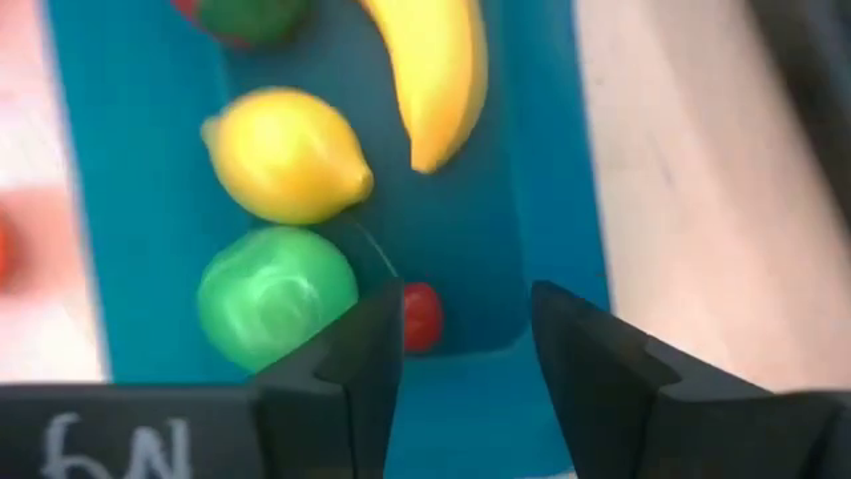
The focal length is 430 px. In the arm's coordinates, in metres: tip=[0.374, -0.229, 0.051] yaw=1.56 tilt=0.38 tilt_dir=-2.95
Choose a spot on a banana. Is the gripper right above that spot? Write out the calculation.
Banana: at (432, 28)
Spot straight below the gripper: (463, 287)
Error right in the image ≈ -0.009 m
Error up in the image ≈ 0.081 m
Image right, in the arm's axes = (cos(yaw), sin(yaw)) = (cos(1.56), sin(1.56)) = (0.011, 1.000)
Image up, in the arm's axes = (-sin(yaw), cos(yaw)) = (-1.000, 0.011)
Move = error right × image right + error up × image up = -0.009 × (0.011, 1.000) + 0.081 × (-1.000, 0.011) = (-0.081, -0.008) m
New position = tip + move = (0.374, -0.229) + (-0.081, -0.008) = (0.293, -0.237) m
Length of the move = √((-0.081)² + (-0.008)²) = 0.081 m
Lined up (within 0.02 m)? 0.081 ≥ 0.02, so no
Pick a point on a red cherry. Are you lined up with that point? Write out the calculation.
Red cherry: at (423, 310)
Spot straight below the gripper: (463, 287)
Error right in the image ≈ -0.014 m
Error up in the image ≈ -0.007 m
Image right, in the arm's axes = (cos(yaw), sin(yaw)) = (cos(1.56), sin(1.56)) = (0.011, 1.000)
Image up, in the arm's axes = (-sin(yaw), cos(yaw)) = (-1.000, 0.011)
Move = error right × image right + error up × image up = -0.014 × (0.011, 1.000) + (-0.007) × (-1.000, 0.011) = (0.007, -0.014) m
New position = tip + move = (0.374, -0.229) + (0.007, -0.014) = (0.381, -0.243) m
Length of the move = √(0.007² + (-0.014)²) = 0.016 m
Lined up (within 0.02 m)? 0.016 < 0.02, so yes
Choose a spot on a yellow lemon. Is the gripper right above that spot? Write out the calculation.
Yellow lemon: at (294, 173)
Spot straight below the gripper: (463, 287)
Error right in the image ≈ -0.050 m
Error up in the image ≈ 0.037 m
Image right, in the arm's axes = (cos(yaw), sin(yaw)) = (cos(1.56), sin(1.56)) = (0.011, 1.000)
Image up, in the arm's axes = (-sin(yaw), cos(yaw)) = (-1.000, 0.011)
Move = error right × image right + error up × image up = -0.050 × (0.011, 1.000) + 0.037 × (-1.000, 0.011) = (-0.038, -0.050) m
New position = tip + move = (0.374, -0.229) + (-0.038, -0.050) = (0.336, -0.279) m
Length of the move = √((-0.038)² + (-0.050)²) = 0.063 m
Lined up (within 0.02 m)? 0.063 ≥ 0.02, so no
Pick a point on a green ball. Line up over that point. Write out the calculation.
Green ball: at (279, 286)
Spot straight below the gripper: (463, 287)
Error right in the image ≈ -0.054 m
Error up in the image ≈ 0.003 m
Image right, in the arm's axes = (cos(yaw), sin(yaw)) = (cos(1.56), sin(1.56)) = (0.011, 1.000)
Image up, in the arm's axes = (-sin(yaw), cos(yaw)) = (-1.000, 0.011)
Move = error right × image right + error up × image up = -0.054 × (0.011, 1.000) + 0.003 × (-1.000, 0.011) = (-0.004, -0.054) m
New position = tip + move = (0.374, -0.229) + (-0.004, -0.054) = (0.370, -0.283) m
Length of the move = √((-0.004)² + (-0.054)²) = 0.054 m
Lined up to begin with (within 0.02 m)? 0.054 ≥ 0.02, so no
